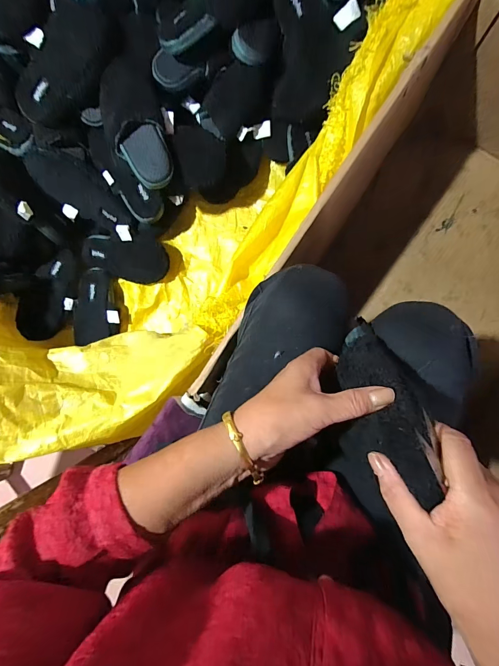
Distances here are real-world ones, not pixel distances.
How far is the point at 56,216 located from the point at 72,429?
486 mm

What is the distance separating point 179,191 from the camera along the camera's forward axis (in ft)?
2.37

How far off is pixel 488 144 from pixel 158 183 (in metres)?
0.65

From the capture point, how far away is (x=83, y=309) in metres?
0.77

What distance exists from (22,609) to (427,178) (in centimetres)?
86.2

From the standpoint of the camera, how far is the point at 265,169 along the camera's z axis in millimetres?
725

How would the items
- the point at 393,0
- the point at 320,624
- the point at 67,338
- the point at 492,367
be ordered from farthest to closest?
the point at 67,338, the point at 492,367, the point at 393,0, the point at 320,624

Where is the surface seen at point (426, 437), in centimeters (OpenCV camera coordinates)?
(11.8, 7.0, 21.8)

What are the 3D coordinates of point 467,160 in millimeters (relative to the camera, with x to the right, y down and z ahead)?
(452, -358, 675)

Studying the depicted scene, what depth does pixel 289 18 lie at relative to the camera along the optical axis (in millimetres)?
542

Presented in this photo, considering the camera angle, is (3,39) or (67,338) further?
(67,338)

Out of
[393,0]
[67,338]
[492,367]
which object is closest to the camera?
[393,0]

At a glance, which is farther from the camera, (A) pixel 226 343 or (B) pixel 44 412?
(B) pixel 44 412

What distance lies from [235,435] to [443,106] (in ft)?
2.40

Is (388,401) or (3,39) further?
(3,39)

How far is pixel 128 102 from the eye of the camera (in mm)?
574

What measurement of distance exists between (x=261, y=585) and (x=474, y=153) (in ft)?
2.76

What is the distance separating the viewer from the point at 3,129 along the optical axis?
64.1cm

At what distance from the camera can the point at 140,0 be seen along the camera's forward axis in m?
0.60

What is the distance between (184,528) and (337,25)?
30.62 inches

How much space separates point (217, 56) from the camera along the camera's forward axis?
60.2 cm

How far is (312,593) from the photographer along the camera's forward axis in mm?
200

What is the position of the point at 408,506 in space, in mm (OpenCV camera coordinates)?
(107, 116, 218)
